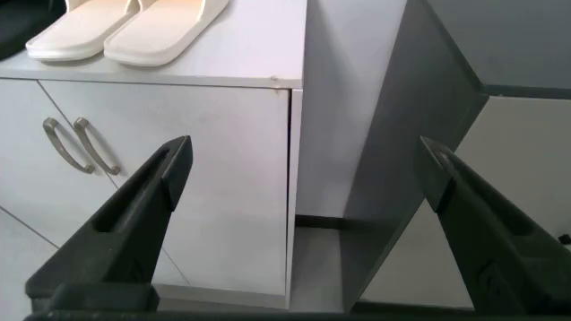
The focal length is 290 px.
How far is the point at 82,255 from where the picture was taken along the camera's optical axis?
0.215 ft

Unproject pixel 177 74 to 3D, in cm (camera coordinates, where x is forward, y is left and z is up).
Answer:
(29.8, 11.1, 8.8)

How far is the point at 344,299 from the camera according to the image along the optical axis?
0.850 m

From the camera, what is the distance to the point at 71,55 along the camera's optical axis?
0.998 ft

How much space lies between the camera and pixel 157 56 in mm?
294

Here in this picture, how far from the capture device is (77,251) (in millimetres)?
67

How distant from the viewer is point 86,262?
0.210ft

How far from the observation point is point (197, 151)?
38.0 centimetres

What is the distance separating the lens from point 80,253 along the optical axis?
6.6 centimetres

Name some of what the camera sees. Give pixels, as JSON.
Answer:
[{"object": "cream slippers", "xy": [133, 31]}]
